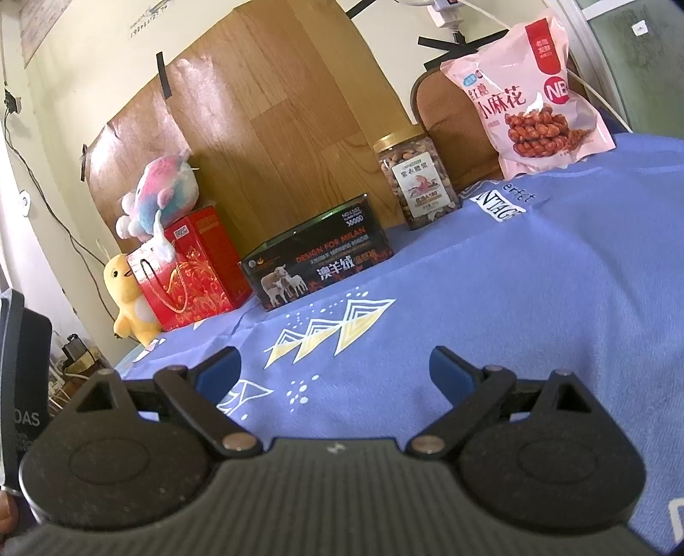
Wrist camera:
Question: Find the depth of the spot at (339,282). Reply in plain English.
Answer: From the viewpoint of this photo, the spot at (339,282) is 0.43 meters away.

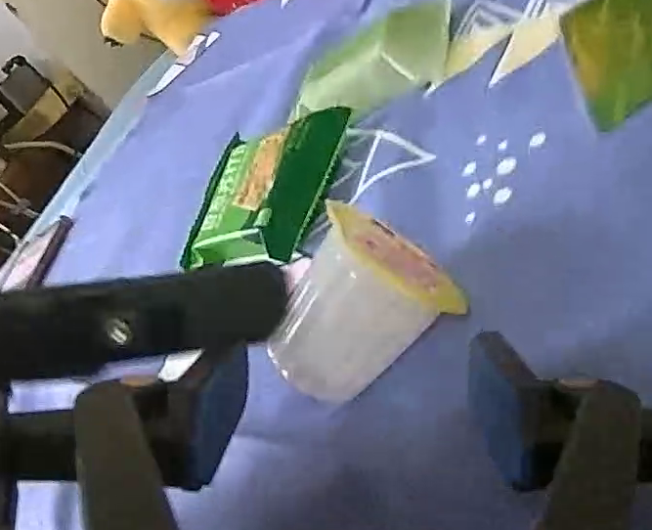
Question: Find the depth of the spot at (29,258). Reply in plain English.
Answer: From the viewpoint of this photo, the spot at (29,258) is 0.57 meters away.

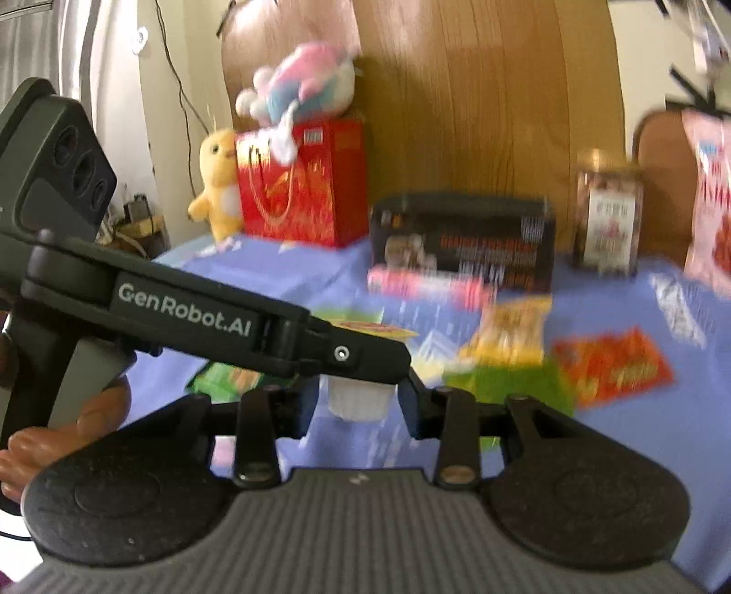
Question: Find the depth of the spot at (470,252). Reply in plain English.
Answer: From the viewpoint of this photo, the spot at (470,252) is 0.34 meters away.

